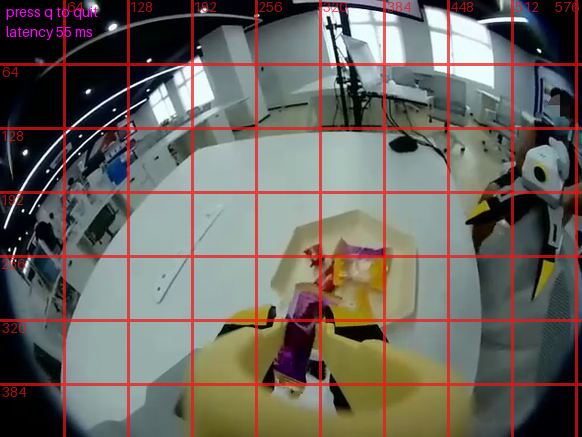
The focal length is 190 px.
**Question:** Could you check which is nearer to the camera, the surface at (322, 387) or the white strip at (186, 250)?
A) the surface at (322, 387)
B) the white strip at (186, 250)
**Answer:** A

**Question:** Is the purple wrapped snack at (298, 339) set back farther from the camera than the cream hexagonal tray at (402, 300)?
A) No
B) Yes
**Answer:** A

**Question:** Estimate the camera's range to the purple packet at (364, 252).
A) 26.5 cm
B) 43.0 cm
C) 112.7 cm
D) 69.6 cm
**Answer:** A

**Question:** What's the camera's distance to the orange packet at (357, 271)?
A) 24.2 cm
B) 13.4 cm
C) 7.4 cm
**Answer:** A

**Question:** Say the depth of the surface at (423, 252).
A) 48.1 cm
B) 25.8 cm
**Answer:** B

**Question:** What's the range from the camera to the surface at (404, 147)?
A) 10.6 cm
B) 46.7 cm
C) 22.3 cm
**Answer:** B

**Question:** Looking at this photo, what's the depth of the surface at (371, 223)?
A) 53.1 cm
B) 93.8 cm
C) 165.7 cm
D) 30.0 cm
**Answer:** D

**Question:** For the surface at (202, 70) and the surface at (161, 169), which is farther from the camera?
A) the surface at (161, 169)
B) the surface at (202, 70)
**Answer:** B

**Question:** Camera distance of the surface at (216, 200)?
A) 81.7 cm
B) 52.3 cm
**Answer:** B

